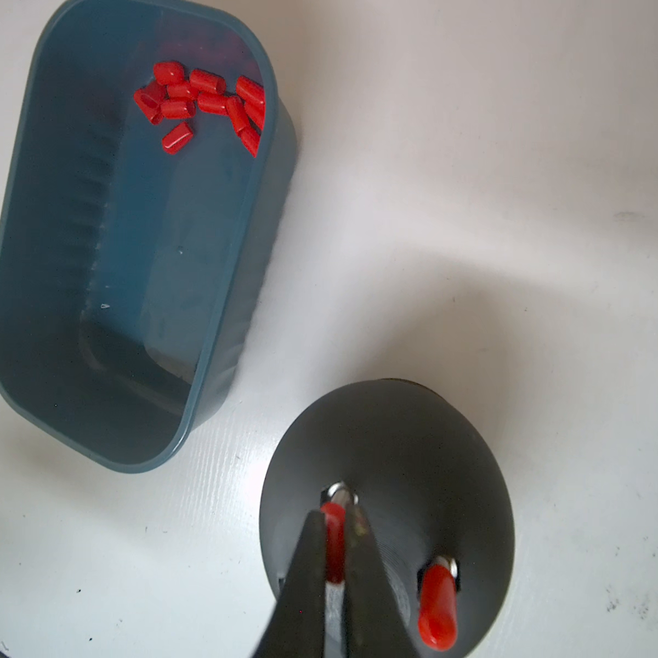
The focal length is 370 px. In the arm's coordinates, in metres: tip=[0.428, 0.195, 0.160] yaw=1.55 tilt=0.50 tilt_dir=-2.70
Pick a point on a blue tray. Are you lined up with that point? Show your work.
Blue tray: pixel (139, 234)
Spot straight below the gripper: (361, 461)
Error right in the picture ~ -0.193 m
Error up in the picture ~ 0.110 m
Picture right, in the arm's axes = (cos(yaw), sin(yaw)) = (cos(1.55), sin(1.55)) = (0.021, 1.000)
Picture up, in the arm's axes = (-sin(yaw), cos(yaw)) = (-1.000, 0.021)
Move = error right * picture right + error up * picture up = -0.193 * (0.021, 1.000) + 0.110 * (-1.000, 0.021) = (-0.114, -0.191) m
Target = tip + move = (0.428, 0.195) + (-0.114, -0.191) = (0.314, 0.004) m
Distance to move = sqrt((-0.114)**2 + (-0.191)**2) = 0.222 m
Lined up (within 0.02 m)? 0.222 >= 0.02, so no
